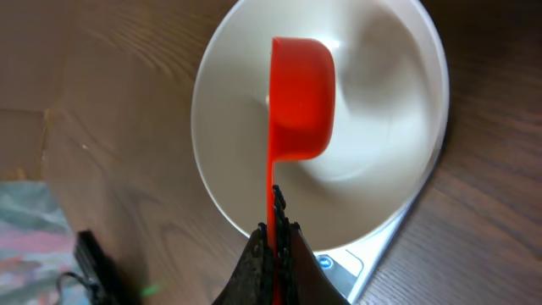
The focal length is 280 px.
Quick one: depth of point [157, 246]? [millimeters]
422 mm
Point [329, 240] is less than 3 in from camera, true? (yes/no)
no
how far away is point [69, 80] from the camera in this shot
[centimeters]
66.6 cm
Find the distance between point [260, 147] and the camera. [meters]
0.240 m
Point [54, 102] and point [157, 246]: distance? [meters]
0.576 m
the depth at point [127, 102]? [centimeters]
48.8 cm
